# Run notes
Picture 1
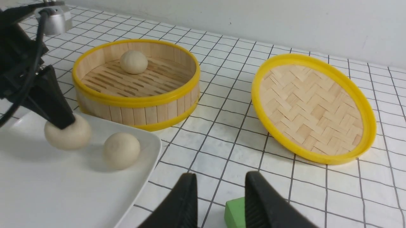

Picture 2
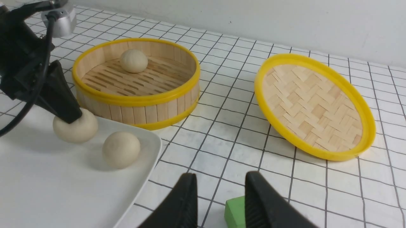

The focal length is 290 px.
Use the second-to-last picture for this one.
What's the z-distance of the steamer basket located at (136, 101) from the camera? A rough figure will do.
Approximately 17 inches.

